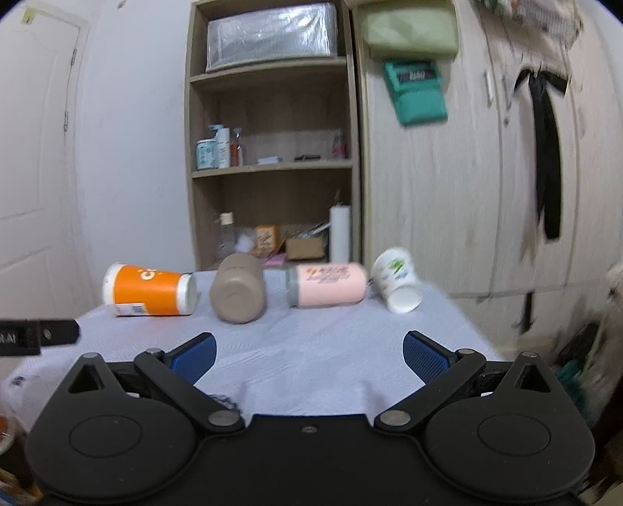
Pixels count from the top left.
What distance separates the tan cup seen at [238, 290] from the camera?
366 mm
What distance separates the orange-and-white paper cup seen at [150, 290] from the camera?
376 mm
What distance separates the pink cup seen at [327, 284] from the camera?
405 mm
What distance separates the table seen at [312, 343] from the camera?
332 mm
